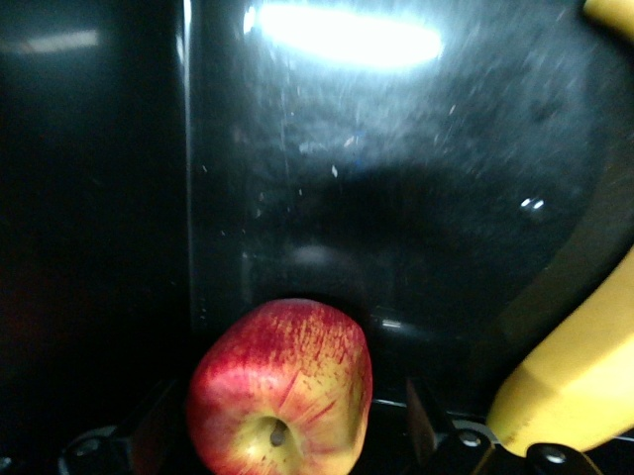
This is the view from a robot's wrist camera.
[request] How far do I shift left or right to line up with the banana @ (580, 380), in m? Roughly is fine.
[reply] 0.11 right
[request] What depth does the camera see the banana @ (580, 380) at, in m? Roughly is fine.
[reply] 0.15
